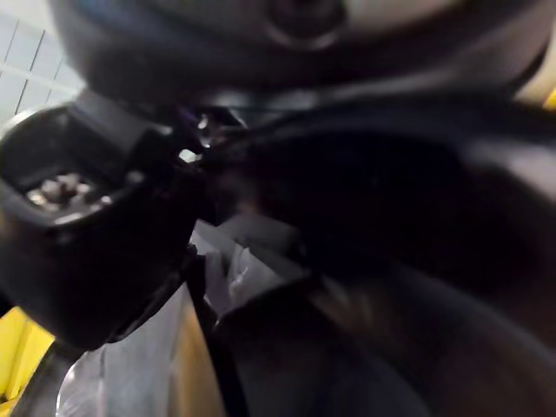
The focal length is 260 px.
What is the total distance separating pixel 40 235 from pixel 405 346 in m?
0.077

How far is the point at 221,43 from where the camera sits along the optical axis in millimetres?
43

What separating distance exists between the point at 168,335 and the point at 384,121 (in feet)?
0.280

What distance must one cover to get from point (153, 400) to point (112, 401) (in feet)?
0.118

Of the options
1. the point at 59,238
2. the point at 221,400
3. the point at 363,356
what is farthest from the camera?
the point at 221,400

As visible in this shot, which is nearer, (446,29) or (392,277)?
(446,29)

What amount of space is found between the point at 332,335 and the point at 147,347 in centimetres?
6.5

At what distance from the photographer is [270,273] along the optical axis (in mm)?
75

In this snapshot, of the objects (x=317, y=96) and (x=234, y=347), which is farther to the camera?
(x=234, y=347)

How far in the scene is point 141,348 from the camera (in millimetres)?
93

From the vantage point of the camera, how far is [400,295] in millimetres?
70

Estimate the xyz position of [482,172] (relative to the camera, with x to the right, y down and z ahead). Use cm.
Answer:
(4.1, -0.8, 5.5)

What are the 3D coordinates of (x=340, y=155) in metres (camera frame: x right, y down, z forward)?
(0.013, -0.013, 0.062)

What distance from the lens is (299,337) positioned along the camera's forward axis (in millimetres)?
67

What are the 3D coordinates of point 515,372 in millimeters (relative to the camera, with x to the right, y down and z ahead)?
(54, 37, 60)

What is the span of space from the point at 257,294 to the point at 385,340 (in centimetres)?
3.5

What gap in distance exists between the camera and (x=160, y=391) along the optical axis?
0.286ft

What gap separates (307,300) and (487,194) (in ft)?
0.162

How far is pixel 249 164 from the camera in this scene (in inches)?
2.49

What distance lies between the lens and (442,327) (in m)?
0.071

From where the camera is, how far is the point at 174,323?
0.080 metres

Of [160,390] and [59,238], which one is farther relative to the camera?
[160,390]

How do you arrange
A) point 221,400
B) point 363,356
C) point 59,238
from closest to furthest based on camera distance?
point 59,238
point 363,356
point 221,400
